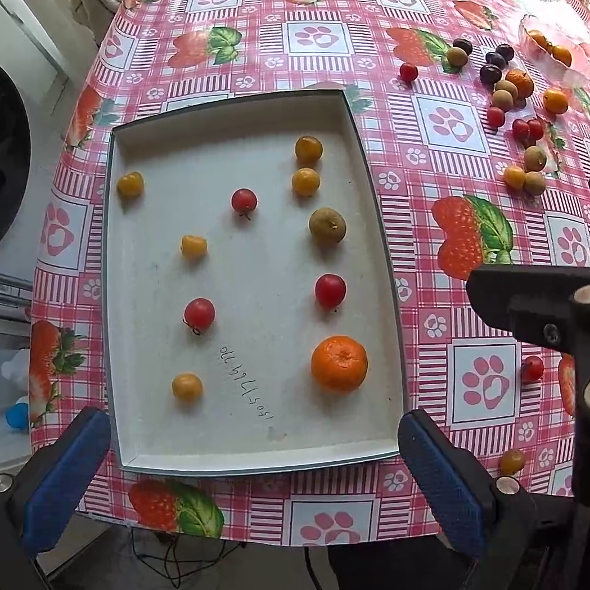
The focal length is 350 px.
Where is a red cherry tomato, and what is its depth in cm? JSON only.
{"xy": [328, 287], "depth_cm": 23.8}
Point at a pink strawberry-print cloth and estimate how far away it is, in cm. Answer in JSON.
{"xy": [300, 16], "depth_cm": 30.7}
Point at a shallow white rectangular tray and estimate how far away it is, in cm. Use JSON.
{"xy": [263, 264], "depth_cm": 26.5}
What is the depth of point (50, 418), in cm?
25.1
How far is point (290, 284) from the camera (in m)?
0.261
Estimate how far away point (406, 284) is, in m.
0.254
